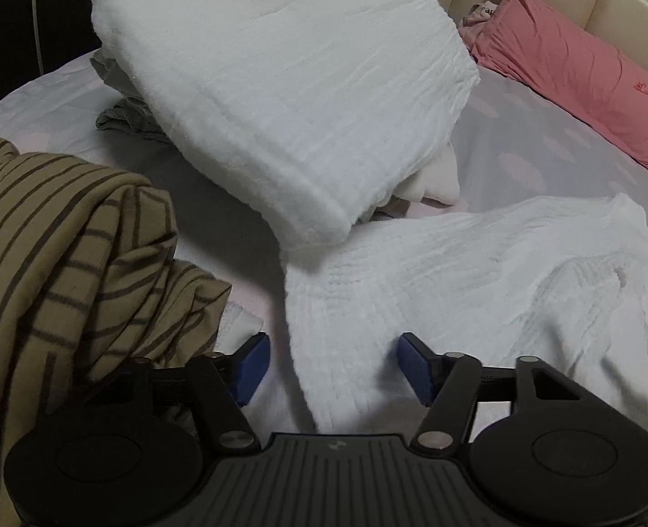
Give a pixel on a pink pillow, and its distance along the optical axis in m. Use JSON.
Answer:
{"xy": [575, 78], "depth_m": 0.662}

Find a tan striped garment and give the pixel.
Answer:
(62,238)

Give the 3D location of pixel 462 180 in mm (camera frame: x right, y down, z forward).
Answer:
(151, -91, 344)

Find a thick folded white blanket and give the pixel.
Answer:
(288,83)

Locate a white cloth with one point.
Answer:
(493, 274)

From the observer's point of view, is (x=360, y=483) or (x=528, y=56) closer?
(x=360, y=483)

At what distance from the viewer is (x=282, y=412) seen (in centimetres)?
17.6

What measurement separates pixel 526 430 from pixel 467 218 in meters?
0.27

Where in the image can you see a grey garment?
(125, 115)

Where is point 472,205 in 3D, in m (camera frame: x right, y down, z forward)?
(0.150, -0.059, 0.319)

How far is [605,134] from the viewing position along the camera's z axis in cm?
66.8

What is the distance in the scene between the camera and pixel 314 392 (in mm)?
179

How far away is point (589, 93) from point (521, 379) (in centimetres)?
105.2

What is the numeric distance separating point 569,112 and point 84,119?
107.2 cm

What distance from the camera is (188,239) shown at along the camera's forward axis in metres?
0.23

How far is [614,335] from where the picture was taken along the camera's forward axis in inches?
8.88

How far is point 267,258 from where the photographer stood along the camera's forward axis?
235 millimetres

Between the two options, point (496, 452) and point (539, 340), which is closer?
point (496, 452)

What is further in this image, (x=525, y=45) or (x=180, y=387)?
(x=525, y=45)

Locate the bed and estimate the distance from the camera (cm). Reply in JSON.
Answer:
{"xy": [539, 137], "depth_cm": 48.1}

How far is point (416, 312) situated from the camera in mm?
221

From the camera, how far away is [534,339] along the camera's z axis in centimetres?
21.9

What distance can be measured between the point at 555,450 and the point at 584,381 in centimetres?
22.6
